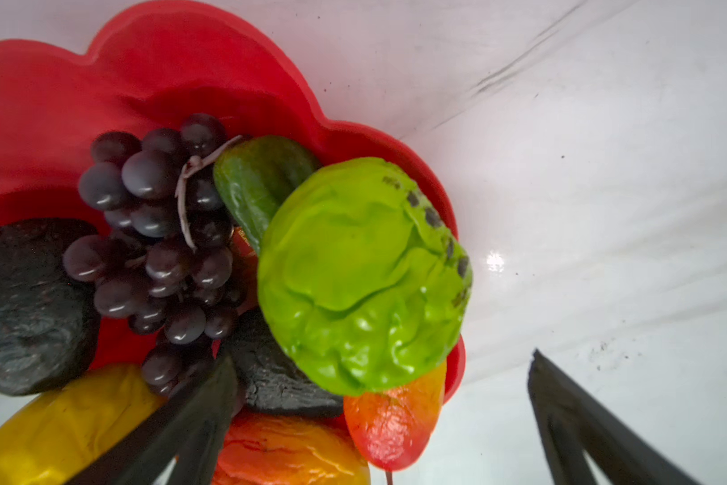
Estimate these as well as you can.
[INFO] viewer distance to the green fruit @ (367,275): 7.7 centimetres
